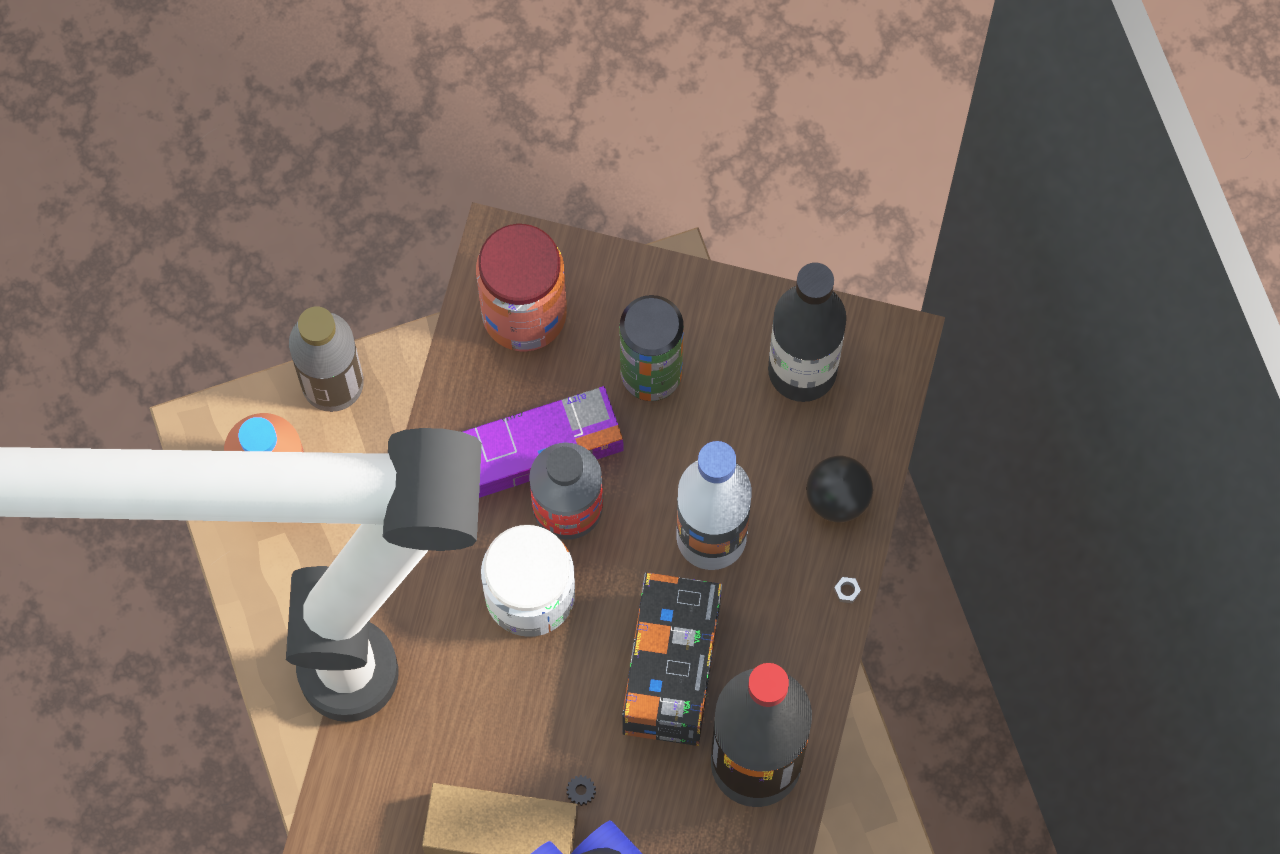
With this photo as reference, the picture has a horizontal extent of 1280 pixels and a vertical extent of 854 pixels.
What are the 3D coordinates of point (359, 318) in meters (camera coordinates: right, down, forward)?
(-0.321, -0.124, 3.992)

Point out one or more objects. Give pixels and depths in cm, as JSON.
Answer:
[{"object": "jar", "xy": [528, 581], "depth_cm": 285.5}]

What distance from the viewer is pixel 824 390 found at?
2.99 m

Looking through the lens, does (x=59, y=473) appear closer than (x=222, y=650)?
Yes

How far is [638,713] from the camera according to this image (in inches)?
111.86

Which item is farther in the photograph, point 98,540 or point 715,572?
point 98,540

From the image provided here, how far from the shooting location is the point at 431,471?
2.35 metres

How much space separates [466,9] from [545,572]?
139.4 cm

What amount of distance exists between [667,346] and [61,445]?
1.27 metres

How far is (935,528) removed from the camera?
12.769 ft

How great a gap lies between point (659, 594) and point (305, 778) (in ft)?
1.10

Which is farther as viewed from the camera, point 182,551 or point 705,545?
point 182,551

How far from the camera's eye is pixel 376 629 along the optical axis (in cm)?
290.7

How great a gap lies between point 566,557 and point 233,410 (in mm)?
343

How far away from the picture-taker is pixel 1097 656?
3259 millimetres

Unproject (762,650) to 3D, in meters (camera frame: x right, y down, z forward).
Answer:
(0.103, 0.188, 2.936)

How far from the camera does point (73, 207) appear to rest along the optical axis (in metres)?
4.03

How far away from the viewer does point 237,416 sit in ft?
9.83
